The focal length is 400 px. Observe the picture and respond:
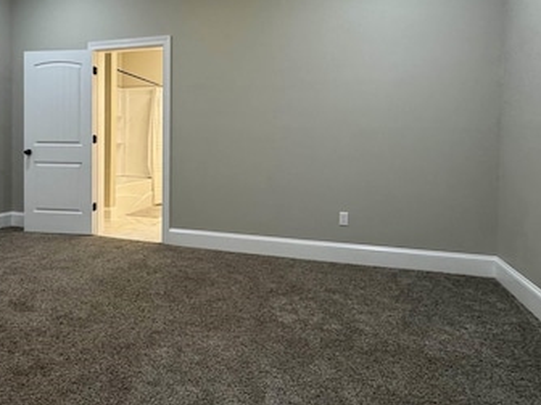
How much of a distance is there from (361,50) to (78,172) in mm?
3129

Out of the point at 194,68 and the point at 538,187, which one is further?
the point at 194,68

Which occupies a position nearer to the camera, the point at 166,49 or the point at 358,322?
the point at 358,322

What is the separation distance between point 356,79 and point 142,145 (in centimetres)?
423

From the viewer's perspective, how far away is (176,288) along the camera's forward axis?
283 centimetres

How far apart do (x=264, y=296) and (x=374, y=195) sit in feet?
4.58

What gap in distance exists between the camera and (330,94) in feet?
11.6

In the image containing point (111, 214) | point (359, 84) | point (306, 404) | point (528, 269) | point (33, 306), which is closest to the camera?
point (306, 404)

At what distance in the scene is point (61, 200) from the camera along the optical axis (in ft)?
13.6

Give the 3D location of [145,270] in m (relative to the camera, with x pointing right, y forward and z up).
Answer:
(-1.02, 3.15, -0.52)

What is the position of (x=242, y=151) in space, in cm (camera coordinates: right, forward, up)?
(-30, 378, 51)

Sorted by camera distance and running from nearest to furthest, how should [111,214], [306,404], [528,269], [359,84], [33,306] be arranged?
[306,404] → [33,306] → [528,269] → [359,84] → [111,214]

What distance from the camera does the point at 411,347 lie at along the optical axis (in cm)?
227

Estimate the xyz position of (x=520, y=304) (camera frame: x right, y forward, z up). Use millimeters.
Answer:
(1559, 2985, -614)

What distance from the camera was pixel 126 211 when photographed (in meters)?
5.74

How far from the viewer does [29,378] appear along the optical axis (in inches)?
66.0

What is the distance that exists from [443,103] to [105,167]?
410cm

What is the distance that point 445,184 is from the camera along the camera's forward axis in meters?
3.49

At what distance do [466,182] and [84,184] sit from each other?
11.9ft

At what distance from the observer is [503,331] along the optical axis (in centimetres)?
255

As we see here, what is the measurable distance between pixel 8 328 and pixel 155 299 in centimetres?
85

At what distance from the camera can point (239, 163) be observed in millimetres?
3802

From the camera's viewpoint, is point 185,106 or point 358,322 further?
point 185,106
